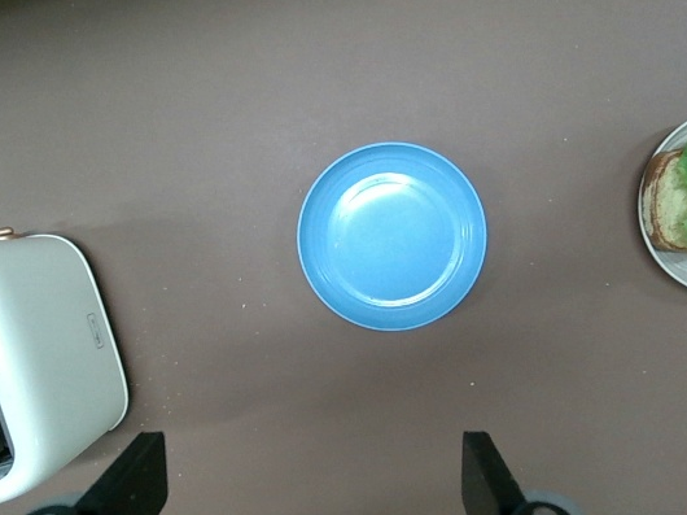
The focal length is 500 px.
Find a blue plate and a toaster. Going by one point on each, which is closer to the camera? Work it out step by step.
Blue plate: at (392, 235), depth: about 54.2 cm
Toaster: at (35, 362), depth: about 42.5 cm
Depths: 42.5 < 54.2
Answer: toaster
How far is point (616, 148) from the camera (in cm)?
53.7
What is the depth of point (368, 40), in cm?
53.5
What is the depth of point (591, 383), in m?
0.557
